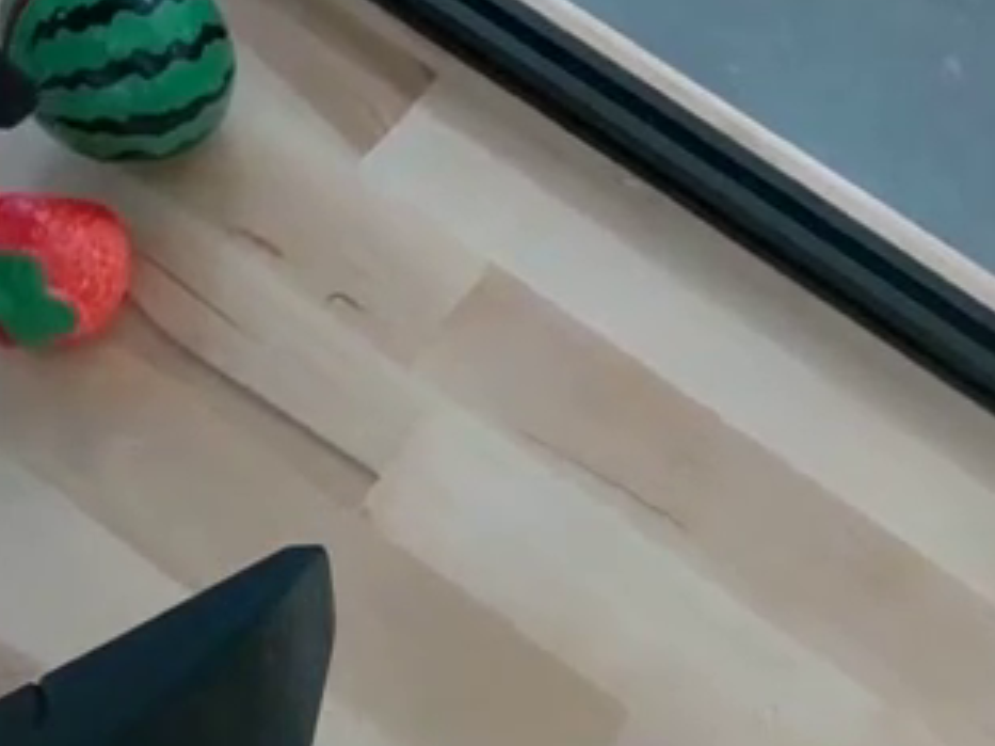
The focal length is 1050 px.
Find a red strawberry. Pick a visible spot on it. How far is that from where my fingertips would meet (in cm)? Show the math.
Where the fingertips would meet: pixel (716, 590), depth: about 10.9 cm
Red strawberry: pixel (30, 257), depth: about 27.4 cm
Forward = object depth - fingertip depth = 27.4 - 10.9 = 16.5 cm
Right of the fingertips: about -16.5 cm
Down from the fingertips: about -6.0 cm
Distance = sqrt(forward^2 + right^2 + down^2) = sqrt(16.5^2 + (-16.5)^2 + (-6.0)^2) = 24.1 cm
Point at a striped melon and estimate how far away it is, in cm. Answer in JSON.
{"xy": [116, 43], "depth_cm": 28.3}
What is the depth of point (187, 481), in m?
0.30
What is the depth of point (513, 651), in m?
0.29
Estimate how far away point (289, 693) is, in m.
0.09
